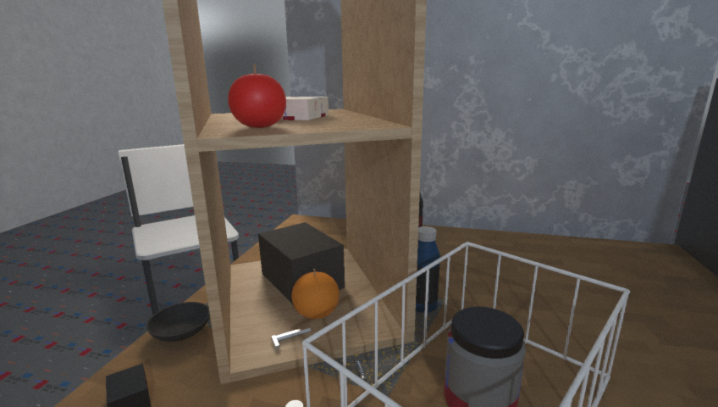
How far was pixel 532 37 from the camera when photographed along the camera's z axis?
853 mm

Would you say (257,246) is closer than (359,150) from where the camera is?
No

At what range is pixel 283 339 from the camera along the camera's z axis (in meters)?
0.53

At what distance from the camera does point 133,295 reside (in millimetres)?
2224

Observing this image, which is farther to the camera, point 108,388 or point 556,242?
point 556,242

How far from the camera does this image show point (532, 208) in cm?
96.2

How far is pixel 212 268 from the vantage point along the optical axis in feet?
1.41

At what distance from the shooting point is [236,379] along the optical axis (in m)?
0.48

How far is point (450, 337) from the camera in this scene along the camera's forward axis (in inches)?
16.67

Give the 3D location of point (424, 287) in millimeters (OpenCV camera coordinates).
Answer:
(101, 129, 600)

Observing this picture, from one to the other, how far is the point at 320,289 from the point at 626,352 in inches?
16.59

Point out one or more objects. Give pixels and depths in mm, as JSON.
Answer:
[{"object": "bowl", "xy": [178, 321], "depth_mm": 594}, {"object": "block", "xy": [128, 388], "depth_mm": 436}, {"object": "jar", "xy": [483, 359], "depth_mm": 388}, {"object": "hex key", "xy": [287, 336], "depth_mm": 536}]

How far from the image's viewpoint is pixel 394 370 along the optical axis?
0.49 metres

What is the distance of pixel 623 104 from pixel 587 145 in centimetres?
10.7

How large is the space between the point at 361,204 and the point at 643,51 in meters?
0.68

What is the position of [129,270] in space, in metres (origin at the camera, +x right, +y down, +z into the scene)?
(-1.477, 0.434, 2.511)

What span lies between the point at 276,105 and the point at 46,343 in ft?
6.87

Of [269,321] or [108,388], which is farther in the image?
[269,321]
